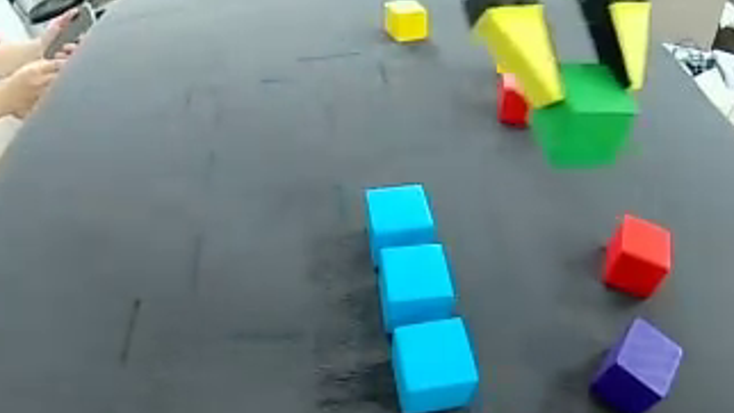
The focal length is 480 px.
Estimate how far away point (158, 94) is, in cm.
38.7
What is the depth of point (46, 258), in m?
0.283
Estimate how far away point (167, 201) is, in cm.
30.2
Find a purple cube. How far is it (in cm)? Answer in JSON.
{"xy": [639, 370], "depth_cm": 17.3}
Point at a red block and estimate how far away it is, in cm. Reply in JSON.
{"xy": [639, 256], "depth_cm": 20.9}
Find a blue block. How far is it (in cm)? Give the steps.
Pixel: (436, 370)
Edge pixels: (427, 323), (442, 409)
Apparent size = sqrt((442 - 427)^2 + (409 - 323)^2) = 87 px
True size: about 3.7 cm
Distance from the camera = focal length * true size / apparent size = 480 * 3.7 / 87 = 20.4 cm
